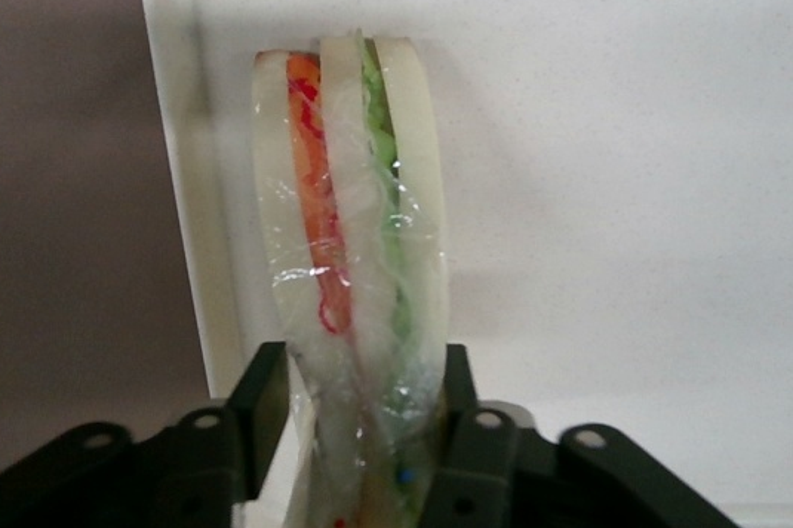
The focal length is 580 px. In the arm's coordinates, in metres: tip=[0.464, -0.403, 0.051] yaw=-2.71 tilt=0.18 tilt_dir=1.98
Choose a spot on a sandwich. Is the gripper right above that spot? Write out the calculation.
Sandwich: at (349, 226)
Going straight down, the gripper lands at: (366, 371)
Offset right in the picture ≈ -0.001 m
Offset up in the picture ≈ 0.051 m
Picture right, in the arm's axes = (cos(yaw), sin(yaw)) = (cos(-2.71), sin(-2.71)) = (-0.908, -0.418)
Picture up, in the arm's axes = (-sin(yaw), cos(yaw)) = (0.418, -0.908)
Move = offset right × picture right + offset up × picture up = -0.001 × (-0.908, -0.418) + 0.051 × (0.418, -0.908) = (0.022, -0.046) m
Goal = tip + move = (0.464, -0.403) + (0.022, -0.046) = (0.486, -0.449) m
Distance to move = √(0.022² + (-0.046)²) = 0.051 m
Lined up (within 0.02 m)? 0.051 ≥ 0.02, so no
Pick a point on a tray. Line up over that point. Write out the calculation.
Tray: at (642, 120)
Going straight down, the gripper lands at: (366, 371)
Offset right in the picture ≈ 0.089 m
Offset up in the picture ≈ 0.061 m
Picture right, in the arm's axes = (cos(yaw), sin(yaw)) = (cos(-2.71), sin(-2.71)) = (-0.908, -0.418)
Picture up, in the arm's axes = (-sin(yaw), cos(yaw)) = (0.418, -0.908)
Move = offset right × picture right + offset up × picture up = 0.089 × (-0.908, -0.418) + 0.061 × (0.418, -0.908) = (-0.055, -0.093) m
Goal = tip + move = (0.464, -0.403) + (-0.055, -0.093) = (0.409, -0.496) m
Distance to move = √((-0.055)² + (-0.093)²) = 0.108 m
Lined up already (within 0.02 m)? 0.108 ≥ 0.02, so no
